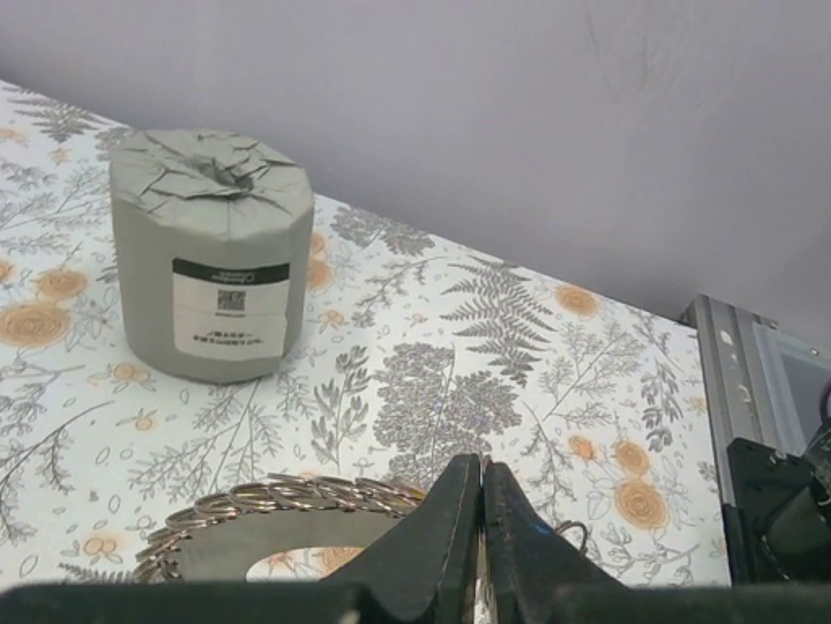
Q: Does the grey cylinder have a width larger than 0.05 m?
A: yes
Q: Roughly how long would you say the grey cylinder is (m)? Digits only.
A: 0.146
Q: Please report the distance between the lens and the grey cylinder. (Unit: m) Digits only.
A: 0.330
